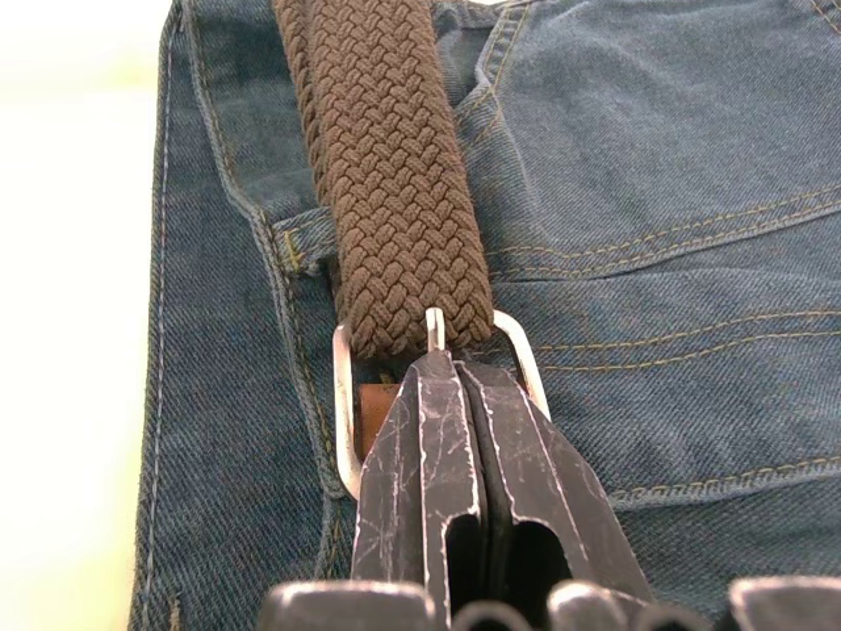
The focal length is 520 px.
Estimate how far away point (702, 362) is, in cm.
12.6
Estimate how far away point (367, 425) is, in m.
0.10
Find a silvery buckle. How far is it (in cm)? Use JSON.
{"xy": [347, 417], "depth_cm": 10.0}
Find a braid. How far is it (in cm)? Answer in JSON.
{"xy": [388, 172], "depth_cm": 11.8}
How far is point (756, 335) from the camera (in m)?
0.13
